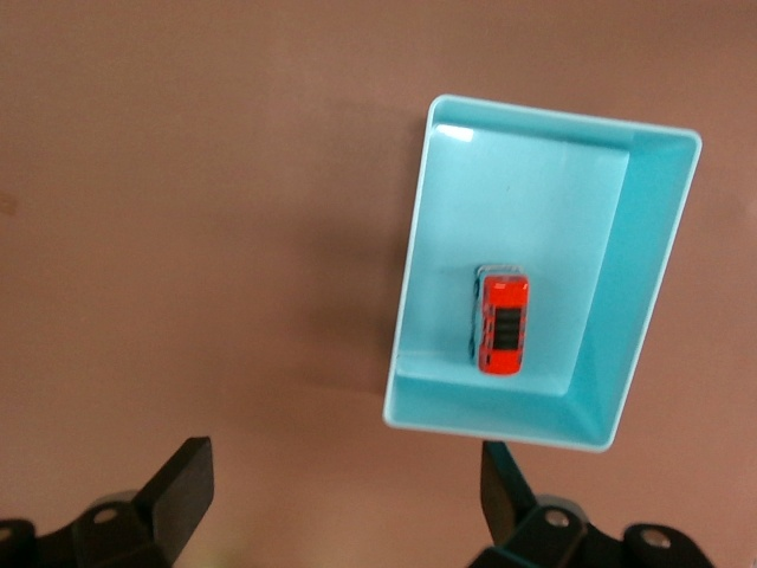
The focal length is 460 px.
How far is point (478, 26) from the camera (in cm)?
46.4
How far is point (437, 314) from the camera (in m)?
0.538
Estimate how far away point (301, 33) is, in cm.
46.6
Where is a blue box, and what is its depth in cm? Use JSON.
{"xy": [571, 198], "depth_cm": 50.5}
